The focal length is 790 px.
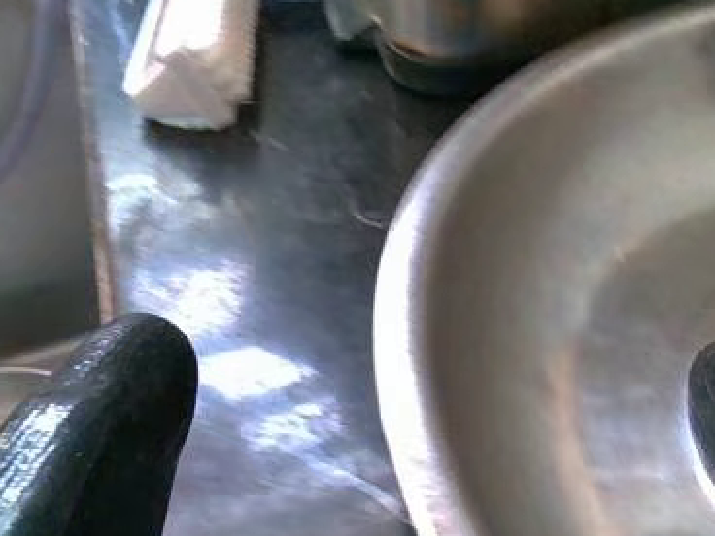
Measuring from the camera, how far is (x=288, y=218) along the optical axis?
186 mm

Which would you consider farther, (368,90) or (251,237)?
(368,90)

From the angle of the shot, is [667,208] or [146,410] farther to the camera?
[667,208]

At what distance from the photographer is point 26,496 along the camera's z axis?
0.061m

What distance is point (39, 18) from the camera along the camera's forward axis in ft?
1.175

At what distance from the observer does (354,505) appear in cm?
12.5

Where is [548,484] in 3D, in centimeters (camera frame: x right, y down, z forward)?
(3.0, 3.4, 12.0)

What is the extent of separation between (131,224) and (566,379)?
112 mm

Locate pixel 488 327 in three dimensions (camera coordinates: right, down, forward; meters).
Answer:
(0.022, 0.010, 0.132)

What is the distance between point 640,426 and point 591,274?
3.3 centimetres

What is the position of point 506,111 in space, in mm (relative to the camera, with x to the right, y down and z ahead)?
(29, -30, 153)

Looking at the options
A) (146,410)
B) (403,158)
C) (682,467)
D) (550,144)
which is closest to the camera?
(146,410)

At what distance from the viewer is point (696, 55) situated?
167 millimetres

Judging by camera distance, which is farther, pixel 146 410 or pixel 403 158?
pixel 403 158

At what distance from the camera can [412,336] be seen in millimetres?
105

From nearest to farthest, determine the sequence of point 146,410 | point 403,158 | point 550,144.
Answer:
point 146,410, point 550,144, point 403,158

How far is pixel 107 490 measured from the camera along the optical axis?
6.8 centimetres

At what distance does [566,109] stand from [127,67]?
0.151m

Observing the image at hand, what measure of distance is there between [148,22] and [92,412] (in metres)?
0.193

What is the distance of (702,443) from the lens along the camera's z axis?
0.102m

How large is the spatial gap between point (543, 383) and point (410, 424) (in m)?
0.047

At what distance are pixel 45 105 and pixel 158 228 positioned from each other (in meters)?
0.229

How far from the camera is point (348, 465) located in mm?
131
